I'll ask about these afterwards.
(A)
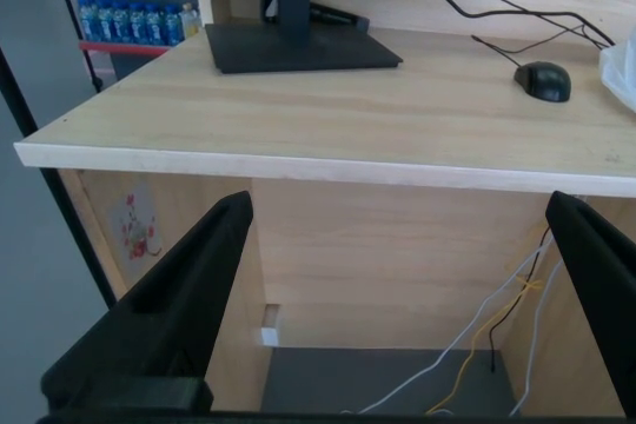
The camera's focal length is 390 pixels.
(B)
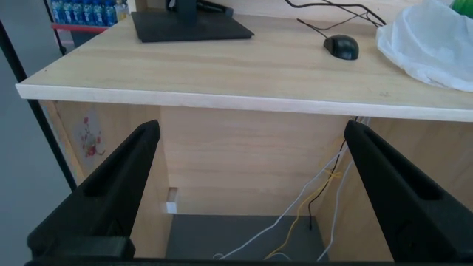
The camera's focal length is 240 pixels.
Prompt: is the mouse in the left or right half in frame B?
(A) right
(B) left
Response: A

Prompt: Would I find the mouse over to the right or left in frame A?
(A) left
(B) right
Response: B

